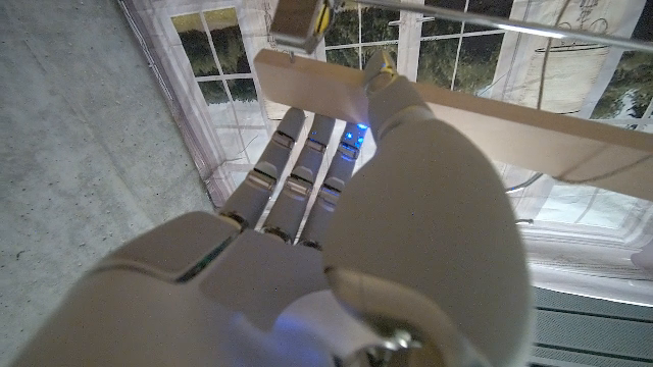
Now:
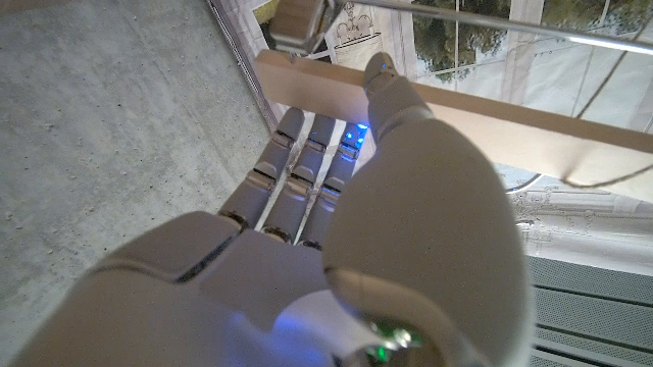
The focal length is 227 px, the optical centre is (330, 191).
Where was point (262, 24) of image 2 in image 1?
[182, 33]
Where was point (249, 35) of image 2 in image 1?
[165, 40]
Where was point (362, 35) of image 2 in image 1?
hidden
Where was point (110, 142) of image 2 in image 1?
out of view
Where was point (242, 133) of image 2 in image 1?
[148, 140]
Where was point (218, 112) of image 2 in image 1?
[117, 114]
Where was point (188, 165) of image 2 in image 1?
[64, 171]
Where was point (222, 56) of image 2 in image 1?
[129, 54]
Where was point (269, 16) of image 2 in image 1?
[190, 27]
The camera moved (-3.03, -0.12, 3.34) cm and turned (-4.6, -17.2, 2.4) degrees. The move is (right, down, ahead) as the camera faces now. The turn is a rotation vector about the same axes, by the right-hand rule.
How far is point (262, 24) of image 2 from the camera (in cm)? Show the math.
In image 1: (182, 33)
Lens distortion: small, but non-square pixels can throw off triangulation
Depth by eye ~ 55.3 cm
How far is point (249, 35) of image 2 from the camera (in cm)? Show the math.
In image 1: (165, 40)
Lens distortion: small, but non-square pixels can throw off triangulation
Depth by eye ~ 58.2 cm
